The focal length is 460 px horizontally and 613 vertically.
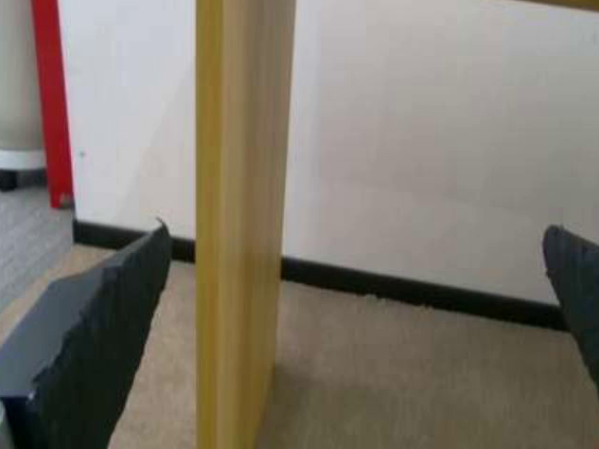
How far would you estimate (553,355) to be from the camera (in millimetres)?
1040

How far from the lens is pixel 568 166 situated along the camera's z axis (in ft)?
3.301

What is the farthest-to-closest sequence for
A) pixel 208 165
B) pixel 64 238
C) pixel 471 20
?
pixel 64 238, pixel 471 20, pixel 208 165

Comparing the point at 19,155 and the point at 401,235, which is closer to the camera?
the point at 401,235

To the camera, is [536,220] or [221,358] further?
[536,220]

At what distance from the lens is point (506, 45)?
959 mm

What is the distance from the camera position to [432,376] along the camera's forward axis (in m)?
0.947

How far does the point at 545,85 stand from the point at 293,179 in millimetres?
584

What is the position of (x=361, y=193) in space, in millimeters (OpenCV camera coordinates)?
(152, -54, 1096)

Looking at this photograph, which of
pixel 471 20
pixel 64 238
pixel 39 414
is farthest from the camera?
pixel 64 238

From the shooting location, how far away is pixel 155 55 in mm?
1077

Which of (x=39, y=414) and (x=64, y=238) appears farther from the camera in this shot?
(x=64, y=238)

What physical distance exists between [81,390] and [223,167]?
1.157 ft

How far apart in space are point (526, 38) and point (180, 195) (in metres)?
0.846

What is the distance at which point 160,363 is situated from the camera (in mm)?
913

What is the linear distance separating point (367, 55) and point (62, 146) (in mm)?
886

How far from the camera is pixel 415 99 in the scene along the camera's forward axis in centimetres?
101.8

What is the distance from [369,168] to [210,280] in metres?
0.687

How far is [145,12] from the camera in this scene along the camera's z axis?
105.2 centimetres

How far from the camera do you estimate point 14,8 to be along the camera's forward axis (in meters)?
1.293

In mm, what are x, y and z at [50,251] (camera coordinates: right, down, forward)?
(-639, 54, 1201)

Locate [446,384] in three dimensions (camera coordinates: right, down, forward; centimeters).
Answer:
(30.8, 25.1, 92.9)

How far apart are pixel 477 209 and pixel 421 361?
0.307m
